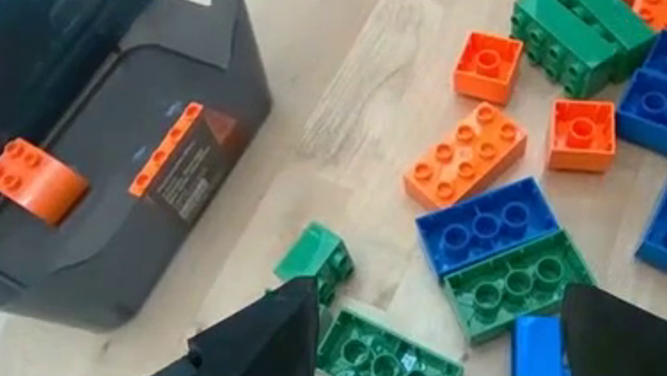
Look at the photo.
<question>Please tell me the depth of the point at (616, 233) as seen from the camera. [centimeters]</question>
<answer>The camera is 28.7 centimeters from the point at (616, 233).</answer>
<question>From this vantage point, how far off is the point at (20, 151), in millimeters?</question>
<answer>Somewhere near 355 millimeters.</answer>
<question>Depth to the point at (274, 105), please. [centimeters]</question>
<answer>Depth: 37.3 centimeters.</answer>
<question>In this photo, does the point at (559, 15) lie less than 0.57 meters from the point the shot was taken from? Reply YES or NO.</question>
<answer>YES</answer>
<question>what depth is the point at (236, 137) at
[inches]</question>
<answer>Roughly 13.6 inches.</answer>
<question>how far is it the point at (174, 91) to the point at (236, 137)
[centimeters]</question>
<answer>Approximately 7.3 centimeters.</answer>
